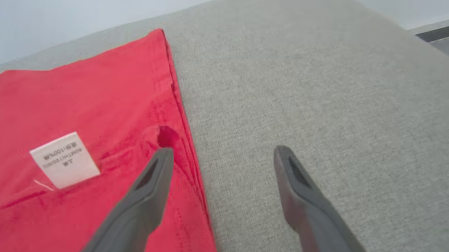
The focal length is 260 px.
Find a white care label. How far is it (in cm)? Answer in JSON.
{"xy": [62, 157], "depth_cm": 13.6}
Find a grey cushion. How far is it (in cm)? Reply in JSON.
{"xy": [432, 161], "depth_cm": 13.5}
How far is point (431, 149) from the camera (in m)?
0.140
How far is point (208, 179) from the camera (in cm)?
14.7
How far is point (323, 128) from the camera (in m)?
0.161
